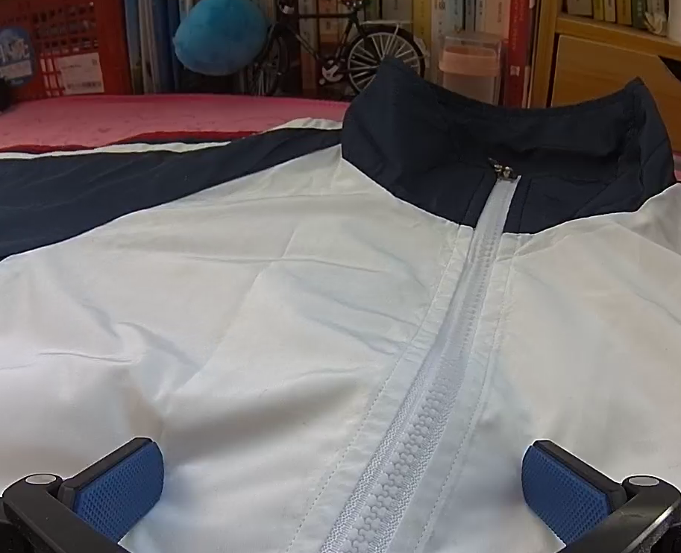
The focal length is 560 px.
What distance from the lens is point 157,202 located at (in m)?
0.287

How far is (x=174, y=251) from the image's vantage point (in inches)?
9.66

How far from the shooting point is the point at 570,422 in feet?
0.487

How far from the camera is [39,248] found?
0.251 metres

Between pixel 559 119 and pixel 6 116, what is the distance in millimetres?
541

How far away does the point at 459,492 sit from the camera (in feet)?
0.435

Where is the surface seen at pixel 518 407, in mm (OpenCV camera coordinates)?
(52, 38, 155)

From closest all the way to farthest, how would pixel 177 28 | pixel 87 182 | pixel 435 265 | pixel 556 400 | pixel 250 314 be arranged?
pixel 556 400
pixel 250 314
pixel 435 265
pixel 87 182
pixel 177 28

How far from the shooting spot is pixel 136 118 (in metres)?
0.448

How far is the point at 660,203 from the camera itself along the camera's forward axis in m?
0.239

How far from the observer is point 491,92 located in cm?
40.5

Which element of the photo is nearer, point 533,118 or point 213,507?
point 213,507

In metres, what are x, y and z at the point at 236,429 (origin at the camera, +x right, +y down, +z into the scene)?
(-0.029, 0.042, 0.149)

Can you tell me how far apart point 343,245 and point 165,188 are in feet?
0.381

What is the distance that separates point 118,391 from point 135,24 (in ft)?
1.402

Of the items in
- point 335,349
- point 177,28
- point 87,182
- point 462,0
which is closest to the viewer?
point 335,349

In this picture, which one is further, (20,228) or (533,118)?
(533,118)

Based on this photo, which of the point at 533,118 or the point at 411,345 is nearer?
the point at 411,345

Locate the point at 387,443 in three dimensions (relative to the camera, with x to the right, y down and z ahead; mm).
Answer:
(13, 45, 146)

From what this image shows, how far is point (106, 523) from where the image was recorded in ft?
0.315

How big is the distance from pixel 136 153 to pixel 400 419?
272 millimetres

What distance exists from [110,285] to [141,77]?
0.344 m

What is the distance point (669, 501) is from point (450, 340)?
11.6cm
